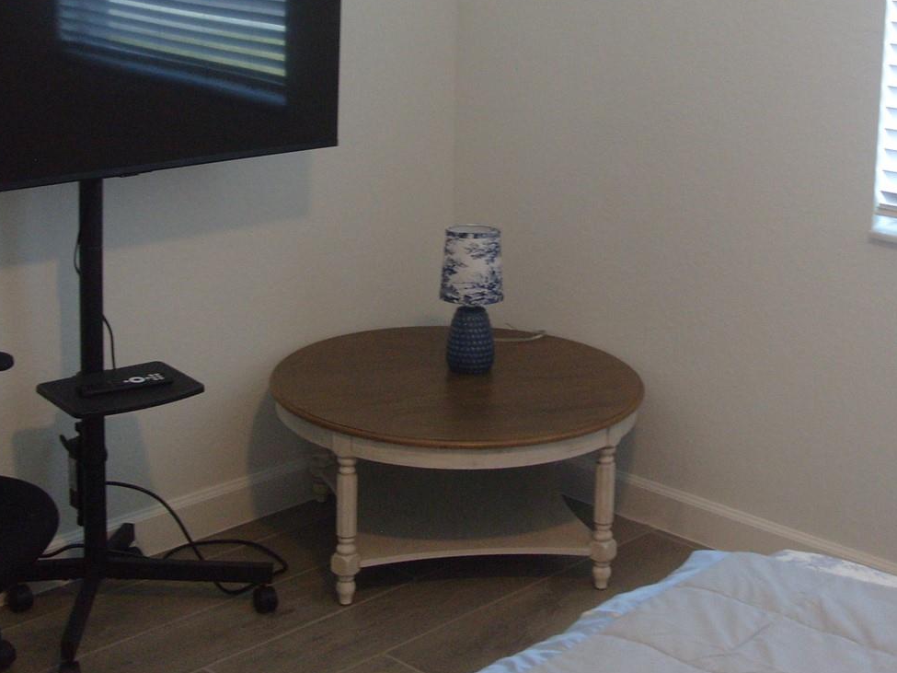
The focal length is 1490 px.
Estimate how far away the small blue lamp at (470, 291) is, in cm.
373.4
